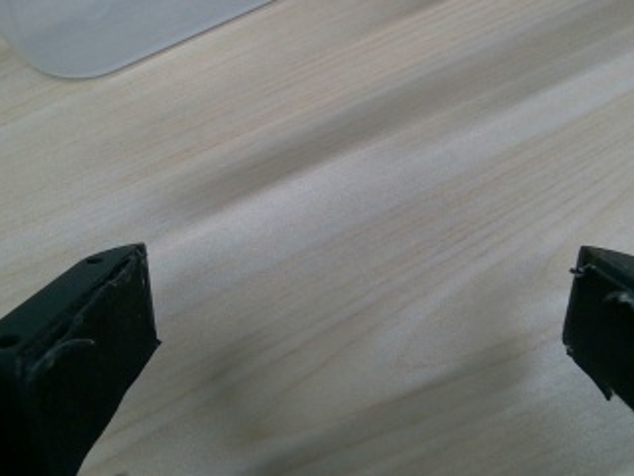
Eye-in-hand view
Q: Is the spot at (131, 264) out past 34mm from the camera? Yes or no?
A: yes
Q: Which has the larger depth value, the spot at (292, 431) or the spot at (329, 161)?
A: spot at (329, 161)
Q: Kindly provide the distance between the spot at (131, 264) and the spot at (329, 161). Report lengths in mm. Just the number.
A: 69
